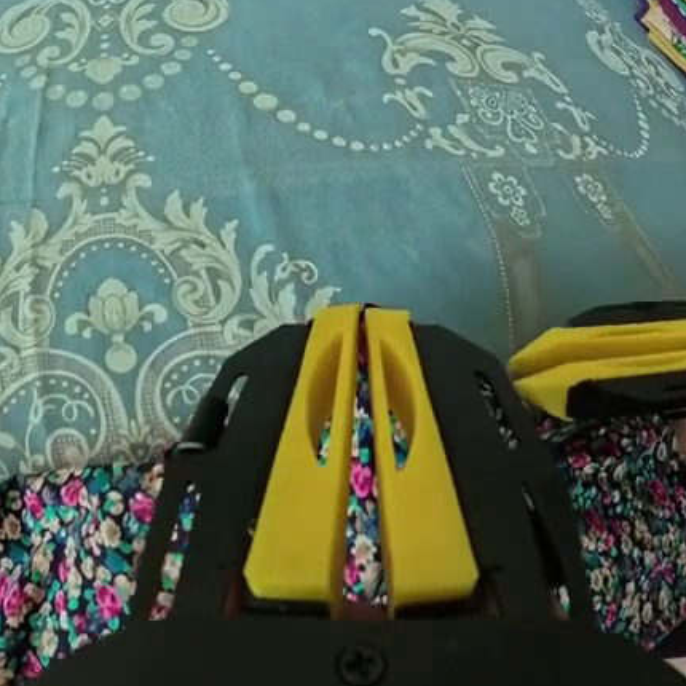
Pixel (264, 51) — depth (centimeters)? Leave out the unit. 42
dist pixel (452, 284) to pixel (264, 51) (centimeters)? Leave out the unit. 32
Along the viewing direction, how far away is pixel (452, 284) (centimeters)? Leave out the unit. 38
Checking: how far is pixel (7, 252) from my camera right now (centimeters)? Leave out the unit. 30
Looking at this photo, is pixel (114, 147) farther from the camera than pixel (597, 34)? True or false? False
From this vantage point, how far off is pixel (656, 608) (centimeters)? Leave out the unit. 29
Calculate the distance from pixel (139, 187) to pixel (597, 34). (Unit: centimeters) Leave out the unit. 84
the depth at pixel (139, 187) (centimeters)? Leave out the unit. 34
